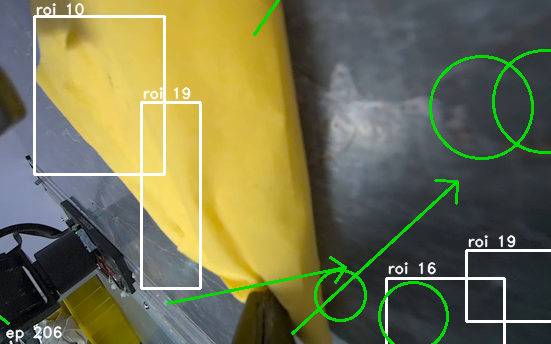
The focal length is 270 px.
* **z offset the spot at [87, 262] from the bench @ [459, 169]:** 12 inches
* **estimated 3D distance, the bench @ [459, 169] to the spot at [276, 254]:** 2 inches
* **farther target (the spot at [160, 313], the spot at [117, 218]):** the spot at [160, 313]
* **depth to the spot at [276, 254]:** 3 inches
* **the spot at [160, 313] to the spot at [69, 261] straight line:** 6 inches
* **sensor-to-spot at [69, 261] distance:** 14 inches
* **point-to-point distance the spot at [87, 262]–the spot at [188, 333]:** 8 inches
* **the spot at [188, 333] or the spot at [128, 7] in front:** the spot at [128, 7]
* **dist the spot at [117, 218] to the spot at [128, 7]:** 8 inches
